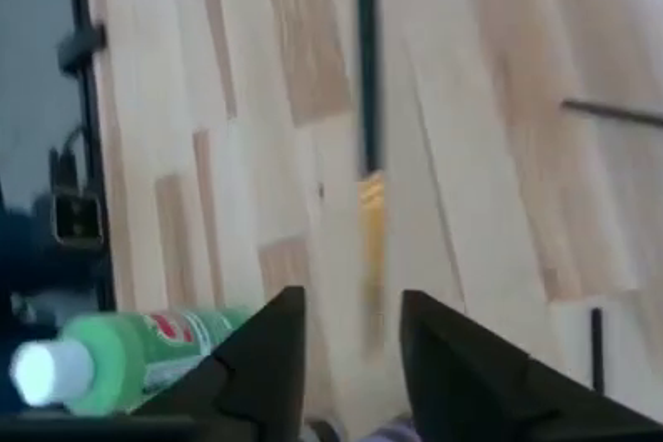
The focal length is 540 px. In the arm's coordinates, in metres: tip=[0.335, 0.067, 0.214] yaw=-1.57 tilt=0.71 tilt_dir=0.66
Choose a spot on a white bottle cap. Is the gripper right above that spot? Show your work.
White bottle cap: pixel (54, 366)
Spot straight below the gripper: (509, 314)
Offset right in the picture ~ -0.169 m
Offset up in the picture ~ -0.023 m
Picture right, in the arm's axes = (cos(yaw), sin(yaw)) = (cos(-1.57), sin(-1.57)) = (0.001, -1.000)
Picture up, in the arm's axes = (-sin(yaw), cos(yaw)) = (1.000, 0.001)
Move = offset right * picture right + offset up * picture up = -0.169 * (0.001, -1.000) + (-0.023) * (1.000, 0.001) = (-0.023, 0.169) m
New position = tip + move = (0.335, 0.067) + (-0.023, 0.169) = (0.312, 0.236) m
Length of the move = sqrt((-0.023)**2 + 0.169**2) = 0.171 m
Lined up (within 0.02 m)? 0.171 >= 0.02, so no
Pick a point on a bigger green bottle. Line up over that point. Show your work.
Bigger green bottle: pixel (121, 356)
Spot straight below the gripper: (509, 314)
Offset right in the picture ~ -0.158 m
Offset up in the picture ~ -0.020 m
Picture right, in the arm's axes = (cos(yaw), sin(yaw)) = (cos(-1.57), sin(-1.57)) = (0.001, -1.000)
Picture up, in the arm's axes = (-sin(yaw), cos(yaw)) = (1.000, 0.001)
Move = offset right * picture right + offset up * picture up = -0.158 * (0.001, -1.000) + (-0.020) * (1.000, 0.001) = (-0.020, 0.158) m
New position = tip + move = (0.335, 0.067) + (-0.020, 0.158) = (0.315, 0.225) m
Length of the move = sqrt((-0.020)**2 + 0.158**2) = 0.159 m
Lined up already (within 0.02 m)? 0.159 >= 0.02, so no
